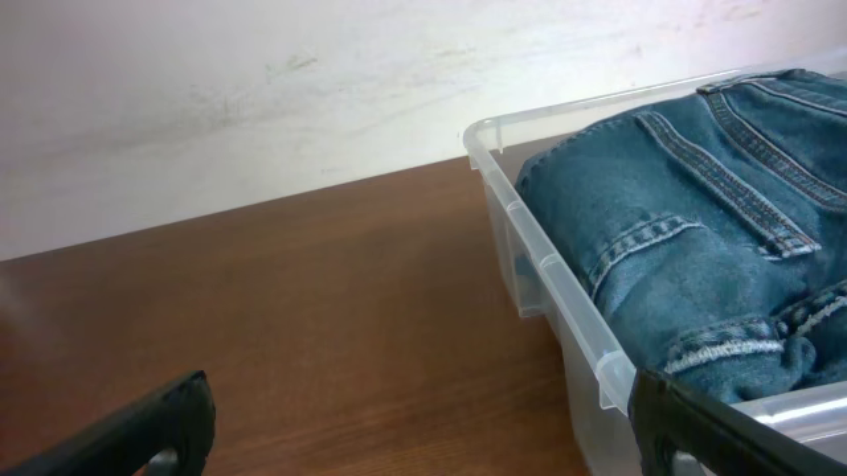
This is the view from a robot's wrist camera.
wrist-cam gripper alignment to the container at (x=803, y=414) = 3.9 inches right, 0.7 inches down
